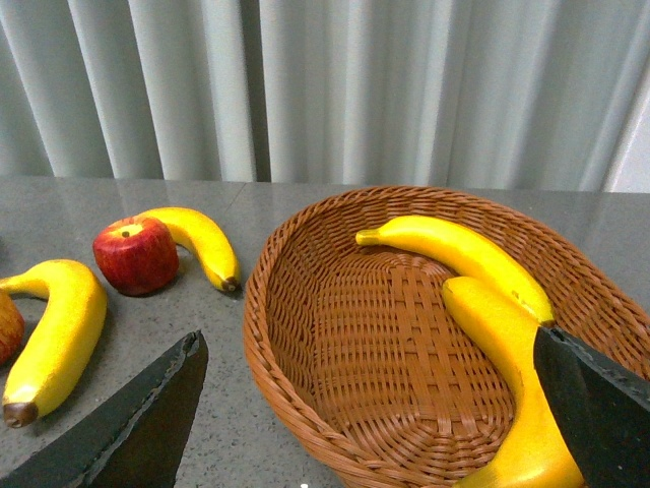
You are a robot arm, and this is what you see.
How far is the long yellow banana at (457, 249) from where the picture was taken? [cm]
About 36.7 centimetres

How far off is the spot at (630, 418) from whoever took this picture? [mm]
About 71 millimetres

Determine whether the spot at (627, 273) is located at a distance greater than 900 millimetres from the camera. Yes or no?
No

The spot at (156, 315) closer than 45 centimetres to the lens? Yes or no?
Yes

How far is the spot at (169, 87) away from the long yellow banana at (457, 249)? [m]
About 0.470 metres

